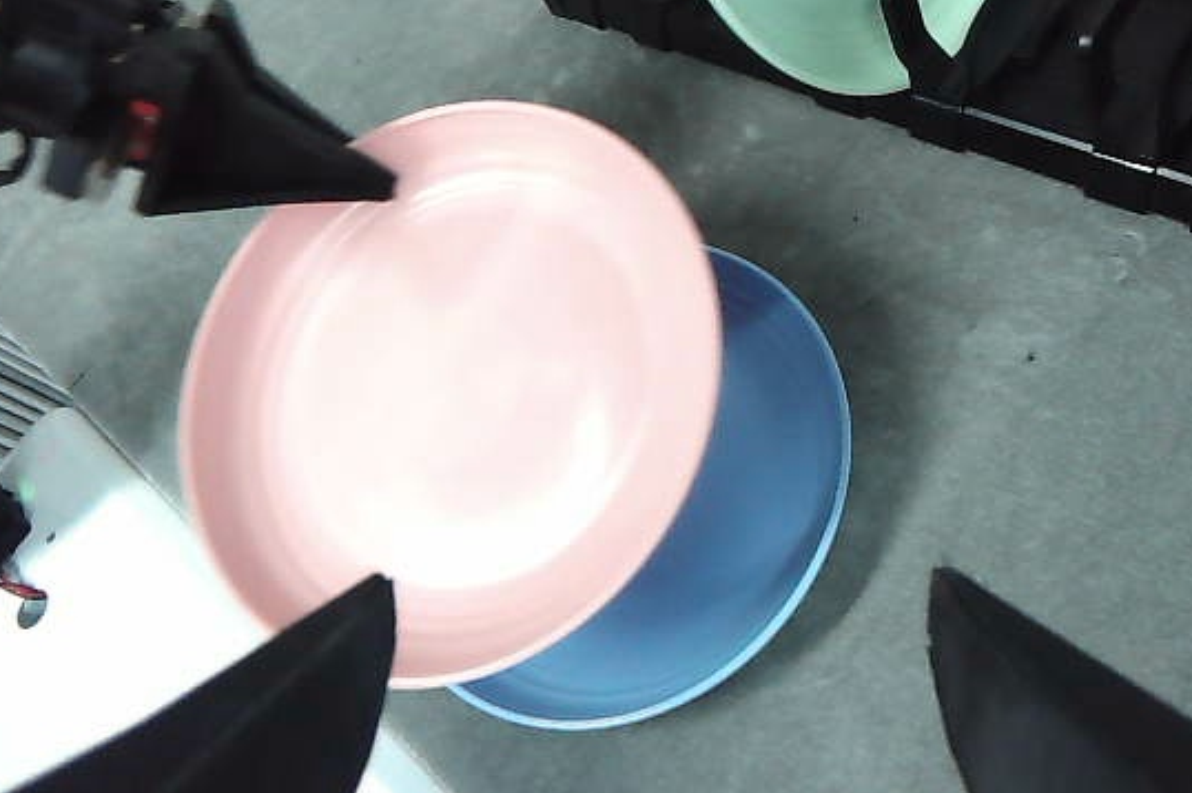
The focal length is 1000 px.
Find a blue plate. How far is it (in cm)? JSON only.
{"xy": [761, 503], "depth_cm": 36.9}
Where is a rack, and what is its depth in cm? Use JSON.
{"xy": [1175, 127], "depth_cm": 35.9}
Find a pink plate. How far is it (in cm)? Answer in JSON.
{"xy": [464, 379], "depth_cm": 36.0}
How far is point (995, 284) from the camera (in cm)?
38.4
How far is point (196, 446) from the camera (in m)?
0.351
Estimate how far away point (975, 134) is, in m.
0.404
